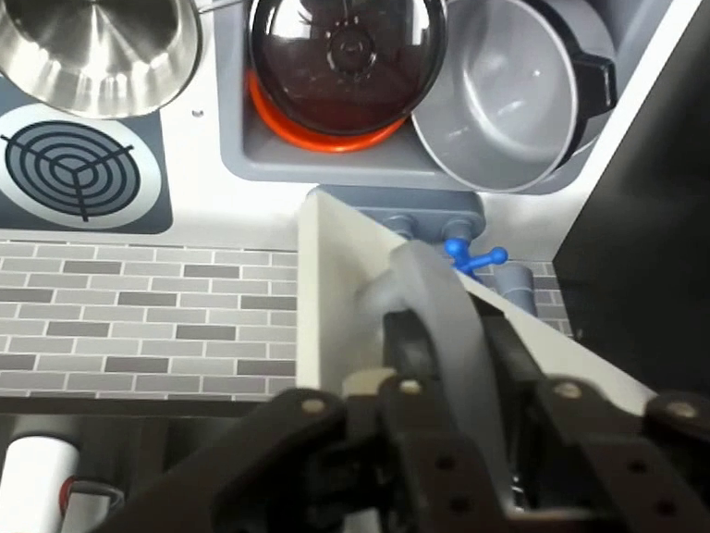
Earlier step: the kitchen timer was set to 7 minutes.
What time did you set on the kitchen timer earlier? 7 minutes
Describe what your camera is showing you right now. You are looking at a toy kitchen with a grey sink that holds a grey pot and an orange piece of cookware under a dark, see-through lid. A shiny metal pan sits to the left, near a round burner, and a strip of grey brick-patterned tiles runs below the counter. Your dark gripper is in the foreground, in front of a cream-coloured object and a curved grey spout.
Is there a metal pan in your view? Yes
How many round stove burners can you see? One
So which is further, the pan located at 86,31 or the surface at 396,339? The pan located at 86,31.
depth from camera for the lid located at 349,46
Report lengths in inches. 16.0 inches.
